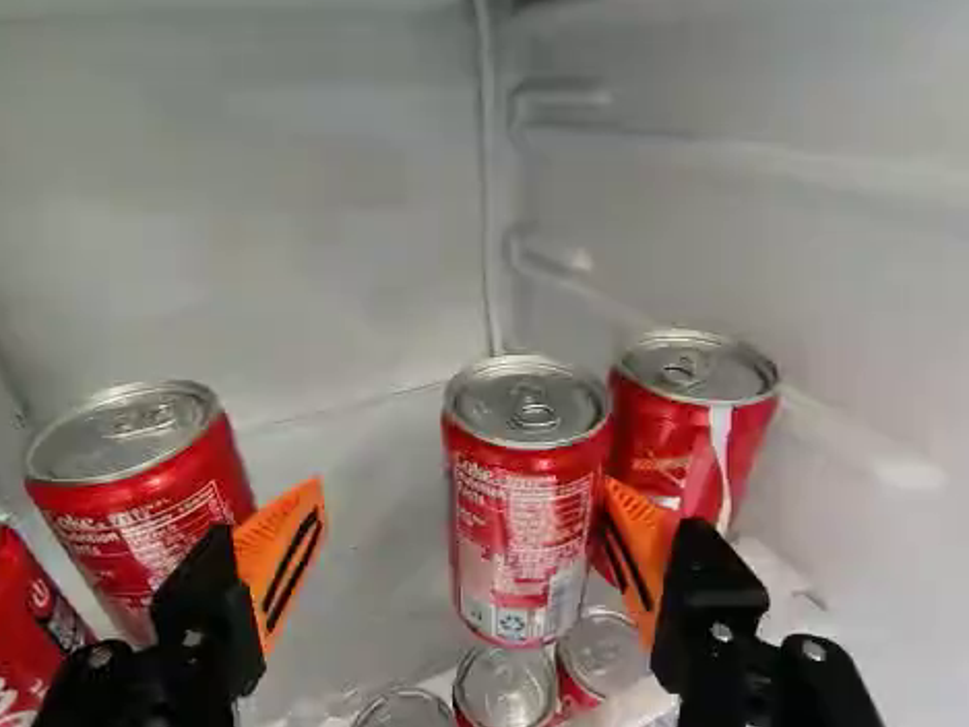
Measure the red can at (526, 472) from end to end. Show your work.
Actual size ≈ 10.9 cm
Opposite edges: (526, 356), (526, 647)
Size in pixels = 647 - 356 = 291 px
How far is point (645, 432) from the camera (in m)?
0.170
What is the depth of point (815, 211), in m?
0.168
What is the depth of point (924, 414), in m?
0.154
